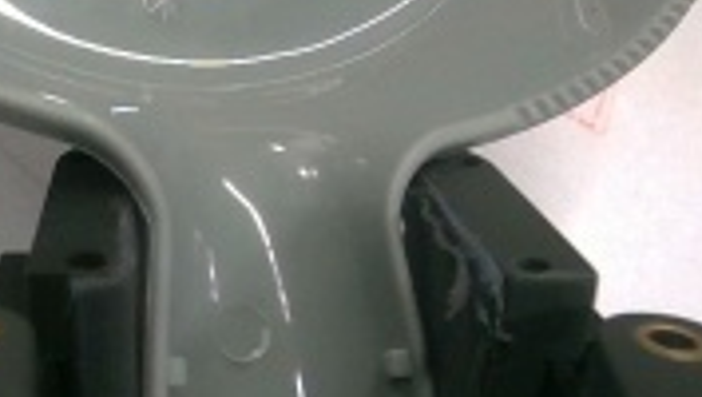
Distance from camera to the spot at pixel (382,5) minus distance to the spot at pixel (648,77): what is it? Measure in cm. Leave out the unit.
-12.8
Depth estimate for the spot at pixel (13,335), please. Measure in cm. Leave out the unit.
6.8
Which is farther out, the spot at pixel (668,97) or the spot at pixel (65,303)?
spot at pixel (668,97)
